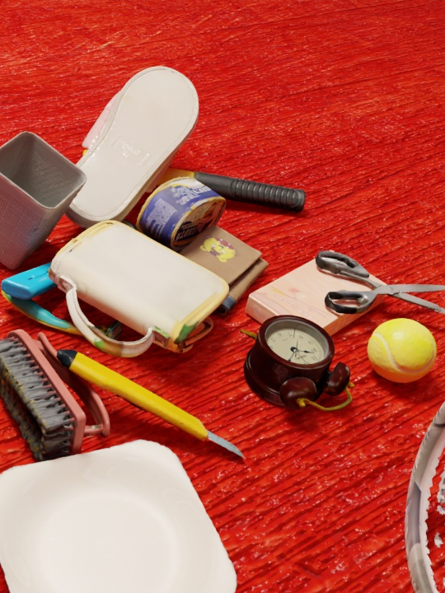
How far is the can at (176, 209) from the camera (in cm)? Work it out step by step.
Opposite edges: (200, 181), (160, 242)
Physical span parallel to the image plane ~ 8.6 cm
Apparent span = sqrt((200 - 160)**2 + (242 - 181)**2) = 73 px
Focal length ~ 760 px
Distance from the camera = focal length * physical span / apparent span = 760 * 8.6 / 73 = 89.5 cm
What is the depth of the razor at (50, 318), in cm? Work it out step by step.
Opposite edges: (2, 296), (122, 329)
Physical span parallel to the image plane ~ 12.8 cm
Apparent span = sqrt((122 - 2)**2 + (329 - 296)**2) = 124 px
Distance from the camera = focal length * physical span / apparent span = 760 * 12.8 / 124 = 78.5 cm
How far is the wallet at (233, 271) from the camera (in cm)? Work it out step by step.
Opposite edges: (196, 237), (245, 292)
Physical span parallel to the image plane ~ 8.5 cm
Apparent span = sqrt((245 - 196)**2 + (292 - 237)**2) = 74 px
Distance from the camera = focal length * physical span / apparent span = 760 * 8.5 / 74 = 87.3 cm
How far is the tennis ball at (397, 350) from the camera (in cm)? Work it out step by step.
Opposite edges: (367, 350), (436, 350)
Physical span parallel to the image plane ~ 7.0 cm
Apparent span = 436 - 367 = 69 px
Distance from the camera = focal length * physical span / apparent span = 760 * 7.0 / 69 = 77.1 cm
